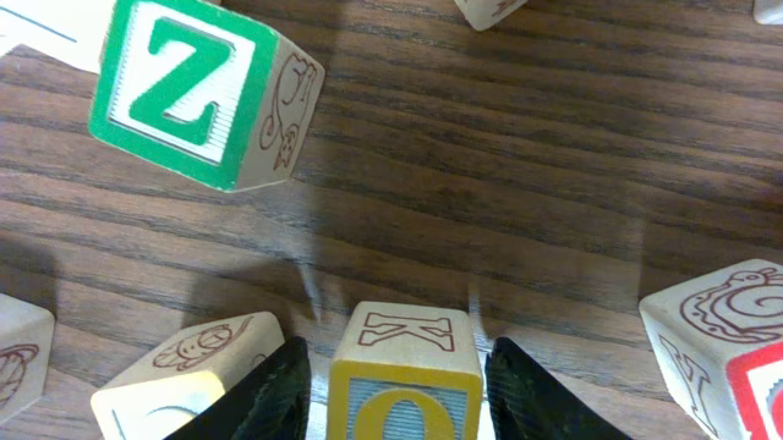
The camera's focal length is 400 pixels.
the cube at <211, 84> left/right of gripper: left
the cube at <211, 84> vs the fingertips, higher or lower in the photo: higher
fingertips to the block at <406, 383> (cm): 2
